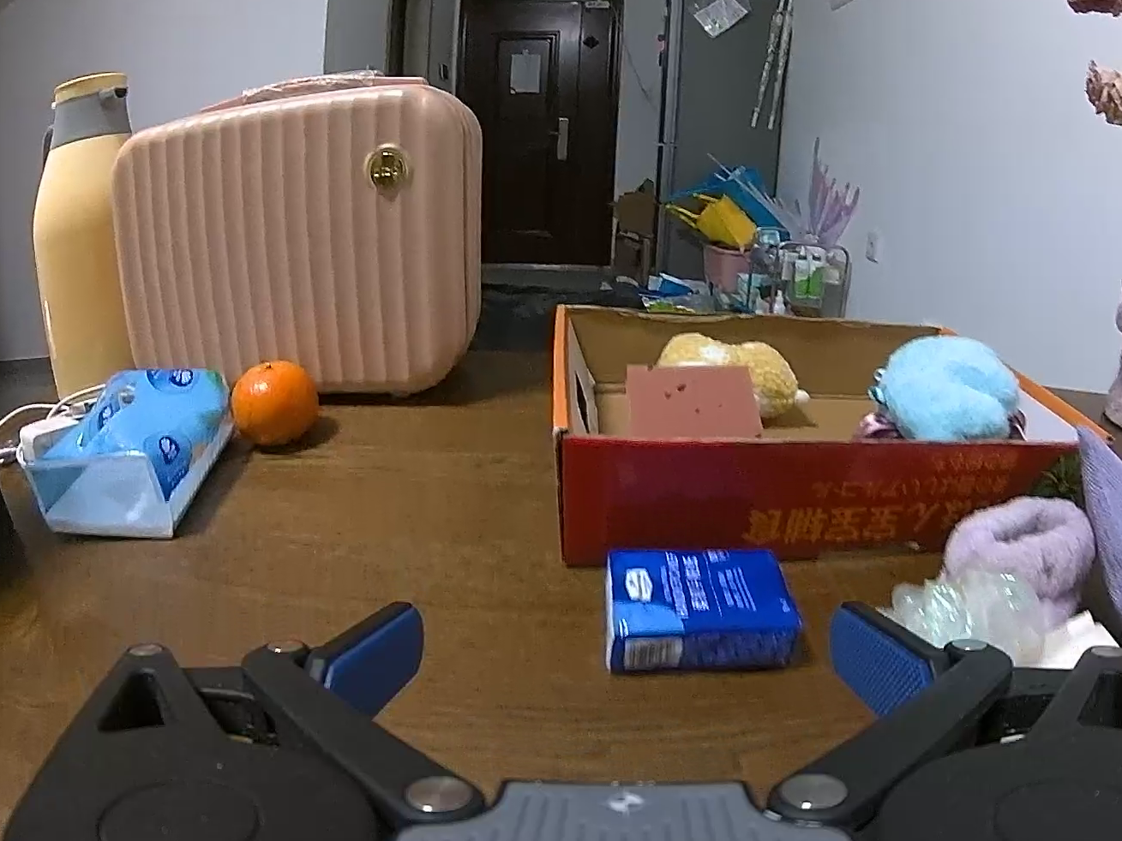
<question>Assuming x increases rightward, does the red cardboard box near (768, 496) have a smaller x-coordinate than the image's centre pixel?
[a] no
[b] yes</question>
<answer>a</answer>
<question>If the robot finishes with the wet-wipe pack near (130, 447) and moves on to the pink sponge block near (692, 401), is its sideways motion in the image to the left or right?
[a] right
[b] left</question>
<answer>a</answer>
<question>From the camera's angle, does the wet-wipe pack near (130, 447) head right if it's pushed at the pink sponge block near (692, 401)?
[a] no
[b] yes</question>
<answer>b</answer>
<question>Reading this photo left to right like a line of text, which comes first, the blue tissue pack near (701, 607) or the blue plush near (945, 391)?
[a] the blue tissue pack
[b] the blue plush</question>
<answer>a</answer>
